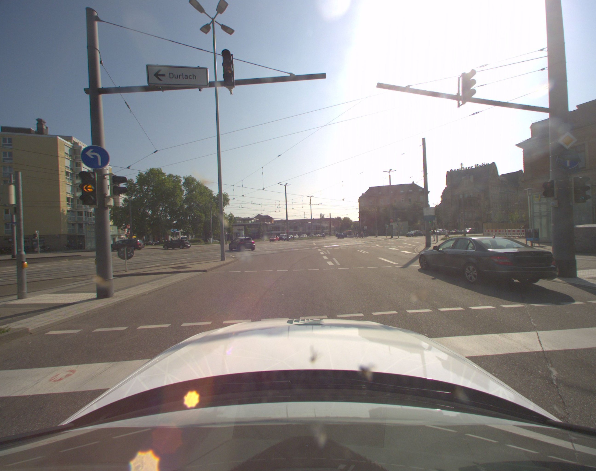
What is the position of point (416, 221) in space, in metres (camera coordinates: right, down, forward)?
(39.75, -4.27, 77.36)

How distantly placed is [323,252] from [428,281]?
11713mm

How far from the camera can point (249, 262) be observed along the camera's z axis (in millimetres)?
12879

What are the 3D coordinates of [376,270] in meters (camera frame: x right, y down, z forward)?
(3.13, 1.49, 9.34)

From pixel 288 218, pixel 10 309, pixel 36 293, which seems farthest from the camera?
pixel 288 218

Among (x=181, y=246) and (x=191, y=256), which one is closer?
(x=191, y=256)

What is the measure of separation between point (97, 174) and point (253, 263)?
26.3 feet

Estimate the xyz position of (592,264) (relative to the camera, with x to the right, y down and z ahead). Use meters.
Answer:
(11.23, 1.14, 8.63)

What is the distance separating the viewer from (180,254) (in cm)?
2078

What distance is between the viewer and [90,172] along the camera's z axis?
549 centimetres

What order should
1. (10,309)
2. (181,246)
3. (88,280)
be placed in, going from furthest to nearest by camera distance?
(181,246), (88,280), (10,309)

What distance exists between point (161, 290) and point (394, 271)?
8.35m

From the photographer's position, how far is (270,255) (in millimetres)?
17120

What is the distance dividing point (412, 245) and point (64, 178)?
218ft

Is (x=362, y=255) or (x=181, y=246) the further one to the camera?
(x=181, y=246)

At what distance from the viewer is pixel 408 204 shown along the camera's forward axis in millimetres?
76025

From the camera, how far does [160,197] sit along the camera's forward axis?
52868mm

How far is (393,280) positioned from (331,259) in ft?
20.4

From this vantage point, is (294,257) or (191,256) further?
(191,256)

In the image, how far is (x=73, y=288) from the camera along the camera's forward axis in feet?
23.8

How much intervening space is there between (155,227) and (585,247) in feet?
262

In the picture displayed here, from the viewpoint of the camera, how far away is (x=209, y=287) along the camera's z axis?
6734mm

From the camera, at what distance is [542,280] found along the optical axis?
6.22 meters
